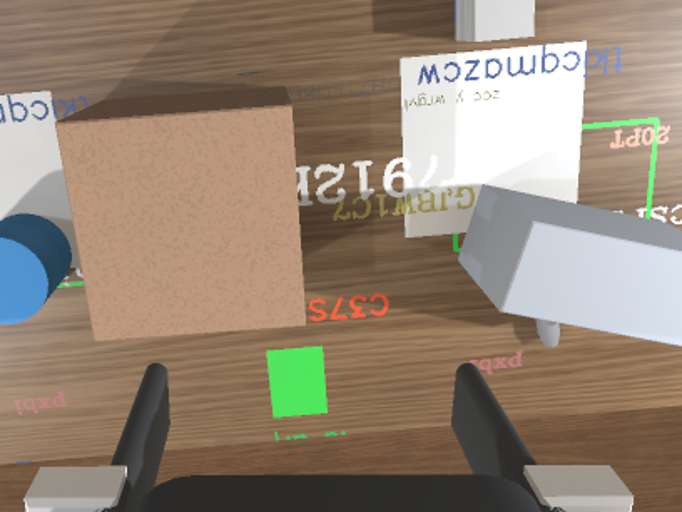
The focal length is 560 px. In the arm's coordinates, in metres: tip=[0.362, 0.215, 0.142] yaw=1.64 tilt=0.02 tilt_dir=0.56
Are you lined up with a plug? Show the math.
Plug: at (549, 332)
Where the gripper would land: (292, 248)
Offset right in the picture ≈ 0.143 m
Offset up in the picture ≈ -0.072 m
Picture right, in the arm's axes = (cos(yaw), sin(yaw)) = (cos(1.64), sin(1.64)) = (-0.069, 0.998)
Picture up, in the arm's axes = (-sin(yaw), cos(yaw)) = (-0.998, -0.069)
Move = offset right × picture right + offset up × picture up = 0.143 × (-0.069, 0.998) + (-0.072) × (-0.998, -0.069) = (0.062, 0.148) m
Target = tip + move = (0.362, 0.215) + (0.062, 0.148) = (0.424, 0.363) m
Distance to move = √(0.062² + 0.148²) = 0.160 m
Lined up (within 0.02 m)? 0.160 ≥ 0.02, so no
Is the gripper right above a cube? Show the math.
Cube: at (495, 9)
Where the gripper would land: (292, 248)
Offset right in the picture ≈ 0.089 m
Offset up in the picture ≈ 0.095 m
Picture right, in the arm's axes = (cos(yaw), sin(yaw)) = (cos(1.64), sin(1.64)) = (-0.069, 0.998)
Picture up, in the arm's axes = (-sin(yaw), cos(yaw)) = (-0.998, -0.069)
Move = offset right × picture right + offset up × picture up = 0.089 × (-0.069, 0.998) + 0.095 × (-0.998, -0.069) = (-0.101, 0.082) m
Target = tip + move = (0.362, 0.215) + (-0.101, 0.082) = (0.261, 0.297) m
Distance to move = √((-0.101)² + 0.082²) = 0.130 m
Lined up (within 0.02 m)? 0.130 ≥ 0.02, so no
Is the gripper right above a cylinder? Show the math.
Cylinder: at (12, 268)
Where the gripper would land: (292, 248)
Offset right in the picture ≈ -0.131 m
Offset up in the picture ≈ -0.024 m
Picture right, in the arm's axes = (cos(yaw), sin(yaw)) = (cos(1.64), sin(1.64)) = (-0.069, 0.998)
Picture up, in the arm's axes = (-sin(yaw), cos(yaw)) = (-0.998, -0.069)
Move = offset right × picture right + offset up × picture up = -0.131 × (-0.069, 0.998) + (-0.024) × (-0.998, -0.069) = (0.033, -0.129) m
Target = tip + move = (0.362, 0.215) + (0.033, -0.129) = (0.395, 0.086) m
Distance to move = √(0.033² + (-0.129)²) = 0.133 m
Lined up (within 0.02 m)? 0.133 ≥ 0.02, so no
